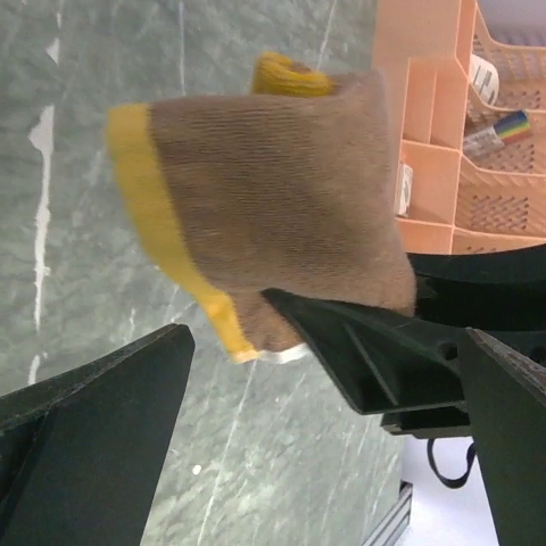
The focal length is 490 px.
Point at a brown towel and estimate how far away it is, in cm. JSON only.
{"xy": [254, 175], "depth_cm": 16.0}
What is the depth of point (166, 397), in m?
0.130
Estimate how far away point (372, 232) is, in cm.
18.0
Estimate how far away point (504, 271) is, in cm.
21.4
